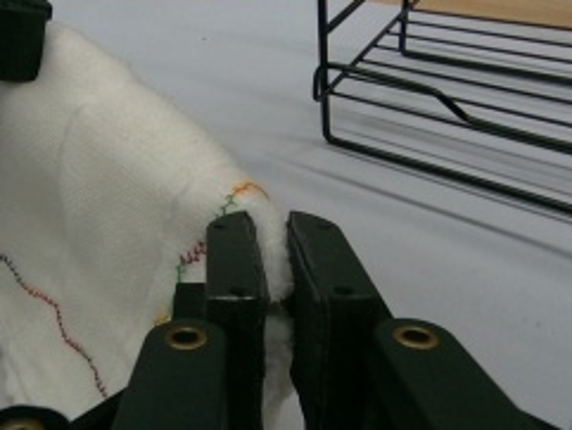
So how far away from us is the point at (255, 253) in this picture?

0.087 m

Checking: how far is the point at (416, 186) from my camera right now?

0.267 m

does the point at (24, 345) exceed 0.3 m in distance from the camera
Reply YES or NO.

NO

